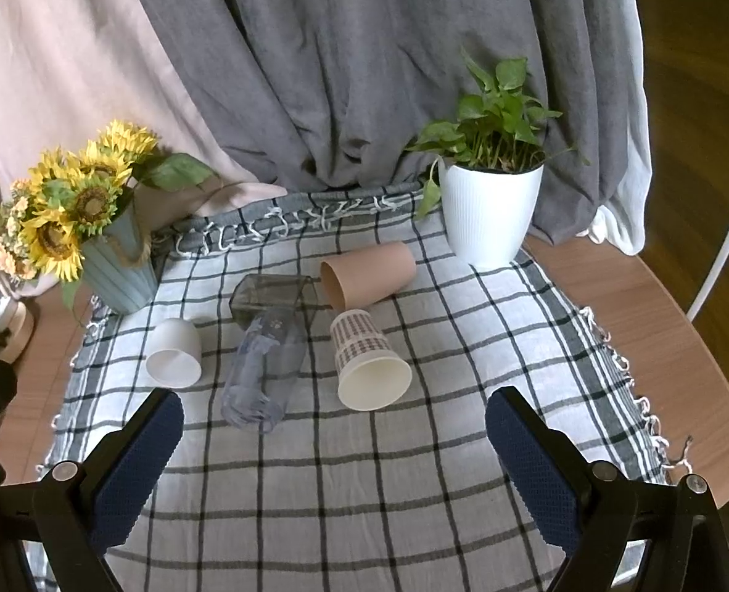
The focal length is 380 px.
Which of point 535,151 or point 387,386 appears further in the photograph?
point 535,151

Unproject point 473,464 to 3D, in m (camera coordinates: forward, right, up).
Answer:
(0.324, 0.105, -0.158)

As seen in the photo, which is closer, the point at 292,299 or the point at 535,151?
the point at 535,151

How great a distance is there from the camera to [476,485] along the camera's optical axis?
30.9 cm

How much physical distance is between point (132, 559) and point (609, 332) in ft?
1.972

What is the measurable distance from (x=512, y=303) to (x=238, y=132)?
496 millimetres

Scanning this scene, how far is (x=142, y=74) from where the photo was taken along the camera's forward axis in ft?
1.389

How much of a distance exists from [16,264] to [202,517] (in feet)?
1.194

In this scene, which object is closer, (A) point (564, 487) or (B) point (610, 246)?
(A) point (564, 487)

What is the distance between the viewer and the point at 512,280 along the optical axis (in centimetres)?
48.9

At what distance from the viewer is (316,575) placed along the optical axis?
0.260 m

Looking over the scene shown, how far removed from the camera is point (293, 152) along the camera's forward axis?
21.57 inches

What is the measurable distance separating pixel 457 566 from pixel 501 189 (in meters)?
0.392

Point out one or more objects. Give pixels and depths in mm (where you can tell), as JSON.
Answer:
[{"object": "patterned paper cup", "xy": [367, 367], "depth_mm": 343}, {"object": "blue pot", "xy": [121, 272], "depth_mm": 461}, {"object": "tan cup", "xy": [367, 274], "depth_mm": 445}, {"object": "clear plastic cup", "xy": [263, 370]}, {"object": "white cup", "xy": [174, 362], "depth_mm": 389}, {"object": "green plant", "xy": [491, 198], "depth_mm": 422}]

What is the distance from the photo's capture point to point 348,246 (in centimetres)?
57.9

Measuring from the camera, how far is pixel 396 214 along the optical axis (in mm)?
613

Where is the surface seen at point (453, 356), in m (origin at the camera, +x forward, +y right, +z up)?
(0.417, 0.100, -0.068)

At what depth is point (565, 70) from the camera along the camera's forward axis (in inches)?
14.71
